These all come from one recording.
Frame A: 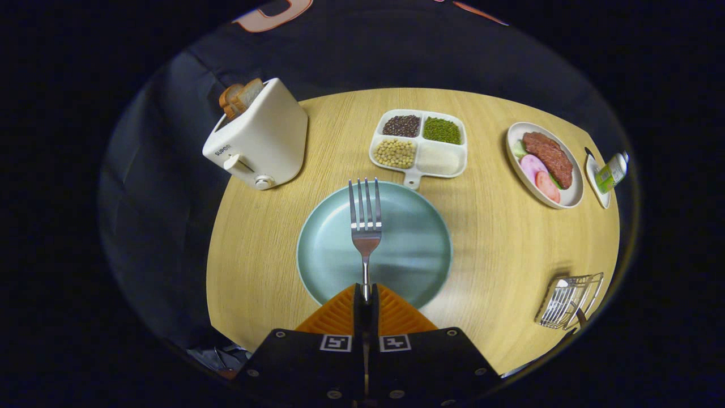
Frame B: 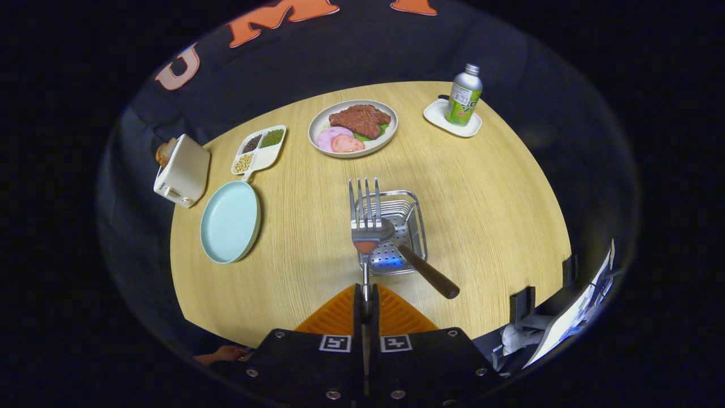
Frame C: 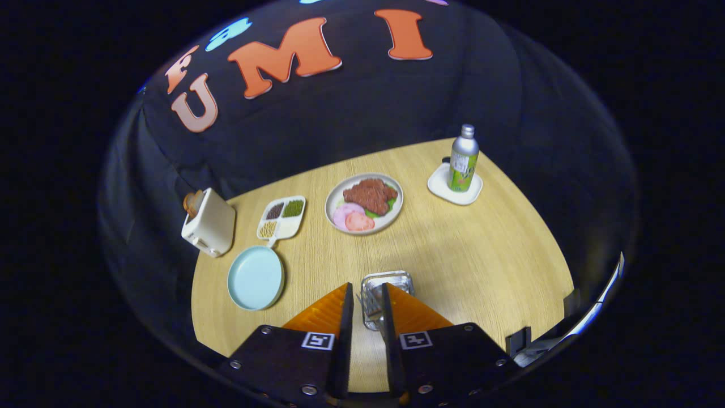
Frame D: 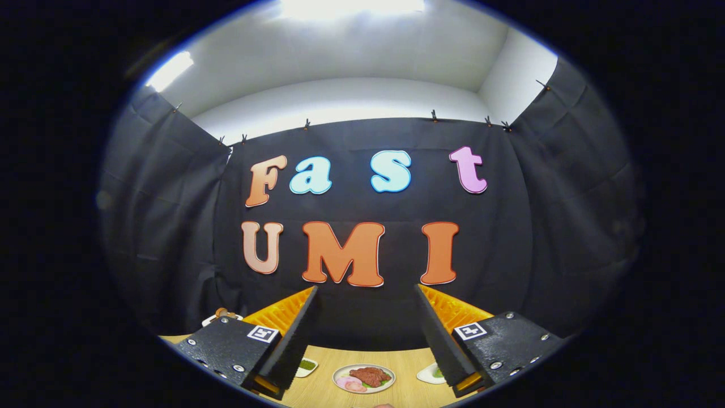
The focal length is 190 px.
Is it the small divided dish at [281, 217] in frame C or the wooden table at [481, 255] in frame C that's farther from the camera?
The small divided dish.
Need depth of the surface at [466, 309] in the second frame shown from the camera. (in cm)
24.5 centimetres.
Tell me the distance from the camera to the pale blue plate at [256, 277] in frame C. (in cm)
41.5 centimetres.
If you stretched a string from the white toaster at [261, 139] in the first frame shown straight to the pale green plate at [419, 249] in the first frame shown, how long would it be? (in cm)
29.9 centimetres.
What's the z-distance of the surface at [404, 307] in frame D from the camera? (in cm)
69.5 centimetres.
